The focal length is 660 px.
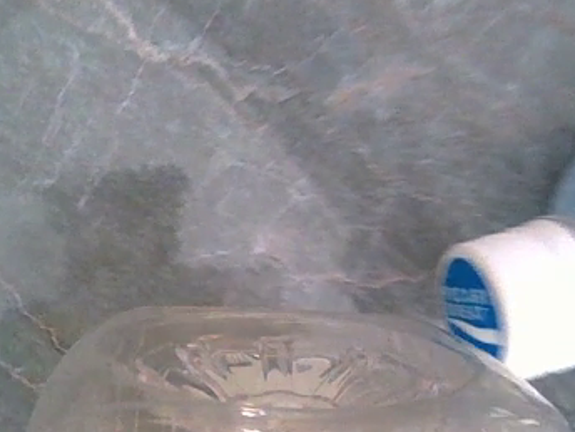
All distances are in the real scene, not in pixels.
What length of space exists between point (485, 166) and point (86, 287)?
0.10 meters

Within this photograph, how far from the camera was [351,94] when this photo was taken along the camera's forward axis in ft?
0.53

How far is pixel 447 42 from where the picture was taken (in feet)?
0.55

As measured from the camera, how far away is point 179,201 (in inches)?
5.94

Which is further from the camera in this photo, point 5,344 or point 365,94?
point 365,94

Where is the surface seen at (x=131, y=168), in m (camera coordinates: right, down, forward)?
(-0.035, -0.010, 0.148)

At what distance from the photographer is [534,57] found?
0.17m

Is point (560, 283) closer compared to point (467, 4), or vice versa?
point (560, 283)

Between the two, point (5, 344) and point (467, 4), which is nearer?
point (5, 344)

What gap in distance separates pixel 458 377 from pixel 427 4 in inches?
3.65

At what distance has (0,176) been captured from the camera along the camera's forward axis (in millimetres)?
141

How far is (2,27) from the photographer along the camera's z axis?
0.14 m

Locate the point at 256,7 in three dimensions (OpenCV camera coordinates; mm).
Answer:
(-7, -47, 155)

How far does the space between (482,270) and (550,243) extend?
0.01 metres

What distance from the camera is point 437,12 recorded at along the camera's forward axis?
6.56 inches

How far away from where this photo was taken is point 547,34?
17.4 centimetres

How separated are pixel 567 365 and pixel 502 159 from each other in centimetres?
6.1

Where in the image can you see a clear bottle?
(296, 431)
